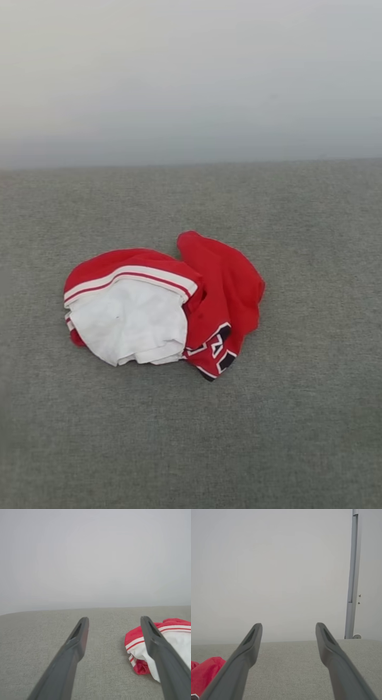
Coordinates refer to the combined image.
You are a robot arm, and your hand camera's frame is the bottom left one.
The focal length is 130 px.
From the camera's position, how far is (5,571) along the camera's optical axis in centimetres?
52.2

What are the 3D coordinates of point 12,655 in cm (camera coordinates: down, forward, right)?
(11.1, 30.7, -17.8)

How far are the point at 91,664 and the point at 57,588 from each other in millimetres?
381

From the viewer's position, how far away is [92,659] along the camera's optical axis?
27.6 cm

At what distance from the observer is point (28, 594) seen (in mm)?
570

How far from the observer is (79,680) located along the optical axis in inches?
9.53

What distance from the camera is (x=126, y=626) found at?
1.170ft

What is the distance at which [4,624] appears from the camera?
1.383 ft

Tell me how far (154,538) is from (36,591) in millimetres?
525

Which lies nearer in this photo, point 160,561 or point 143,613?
point 143,613

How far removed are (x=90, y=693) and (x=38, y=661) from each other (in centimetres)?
13.0

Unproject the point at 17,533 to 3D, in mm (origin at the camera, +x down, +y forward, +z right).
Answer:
(-240, 462, -260)

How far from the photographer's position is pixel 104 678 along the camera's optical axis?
0.780ft

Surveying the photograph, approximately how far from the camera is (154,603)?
63.8 centimetres

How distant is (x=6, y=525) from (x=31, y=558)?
0.399ft

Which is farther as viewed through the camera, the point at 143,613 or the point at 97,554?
the point at 97,554

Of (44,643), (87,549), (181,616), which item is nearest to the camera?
(44,643)

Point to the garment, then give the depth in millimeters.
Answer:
[185,646], 195 millimeters
